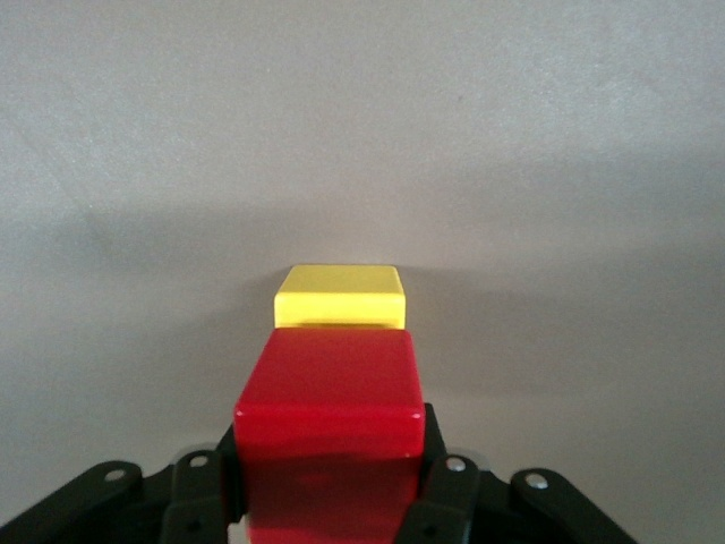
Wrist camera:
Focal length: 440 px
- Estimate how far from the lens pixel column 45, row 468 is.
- The distance from the camera to pixel column 45, row 468 comes out to 24.7 cm.
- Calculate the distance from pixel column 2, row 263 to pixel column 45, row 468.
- In the real scene, pixel column 2, row 263 and pixel column 45, row 468 are separated by 11.9 cm, point to point.
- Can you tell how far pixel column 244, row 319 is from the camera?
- The distance from the camera to pixel column 244, row 319 is 22.4 cm.
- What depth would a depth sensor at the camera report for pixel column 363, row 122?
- Relative to the camera, pixel column 363, row 122 sits at a depth of 20.0 cm.
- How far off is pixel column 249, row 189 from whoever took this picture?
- The depth at pixel column 249, row 189 is 20.8 cm.
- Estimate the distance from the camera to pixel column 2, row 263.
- The depth of pixel column 2, row 263 is 21.8 cm.
